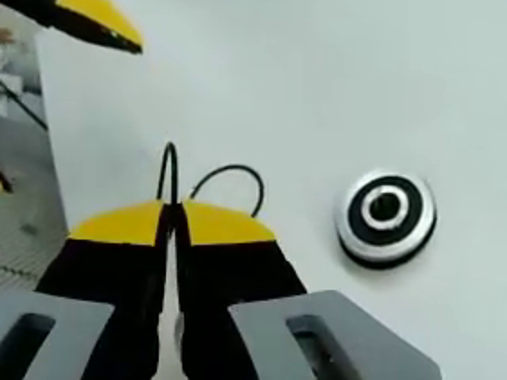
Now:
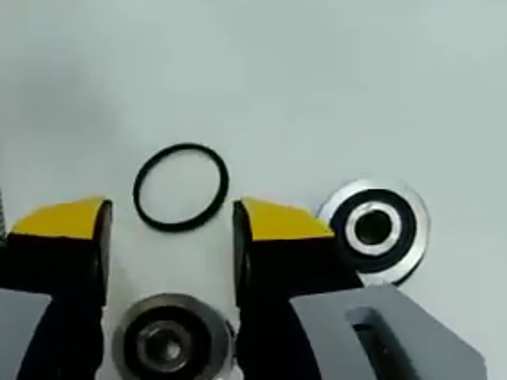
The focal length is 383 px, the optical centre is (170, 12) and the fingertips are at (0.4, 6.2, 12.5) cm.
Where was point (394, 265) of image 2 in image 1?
[405, 237]
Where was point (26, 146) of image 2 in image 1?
[90, 195]
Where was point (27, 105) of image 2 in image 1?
[86, 158]
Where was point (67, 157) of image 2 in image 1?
[127, 192]
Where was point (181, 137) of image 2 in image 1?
[222, 161]
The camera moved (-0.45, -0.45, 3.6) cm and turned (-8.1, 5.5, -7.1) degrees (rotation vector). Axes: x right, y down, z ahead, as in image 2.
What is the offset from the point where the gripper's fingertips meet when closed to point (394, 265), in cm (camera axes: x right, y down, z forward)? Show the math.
Same point in image 1: (405, 237)
Lens distortion: large, but it has little effect on this depth
Corrected for the turn = (405, 237) rotated by (8.1, -5.5, 7.1) degrees = (320, 182)
Parallax in y = 182 − 265 = -83 px
Pixels from centre = 182 − 12 = 170 px
Depth = (focal length × move down − pixels from centre × move ahead) / parallax = (383 × (-0.45) − 170 × 3.6) / (-83) = (-172.35 − 612) / (-83) = -784.35 / (-83) = 9.5 cm
Right of the camera ≈ 7.8 cm
Down from the camera ≈ 8.8 cm
From the fingertips = (right, down, depth) − fingertips = (7.8, 8.8, 9.5) − (0.4, 6.2, 12.5) = (7.4, 2.6, -3.0) cm
Is that point where the fingertips would close? no
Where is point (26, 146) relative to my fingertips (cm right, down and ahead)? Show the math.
Same point in image 1: (90, 195)
Lens distortion: too large to triangulate
Depth by eye ≈ 21.2 cm
Right of the camera ≈ -8.8 cm
Down from the camera ≈ 8.2 cm
From the fingertips = (right, down, depth) − fingertips = (-8.8, 8.2, 21.2) − (0.4, 6.2, 12.5) = (-9.2, 2.0, 8.7) cm
Is that point where the fingertips would close? no
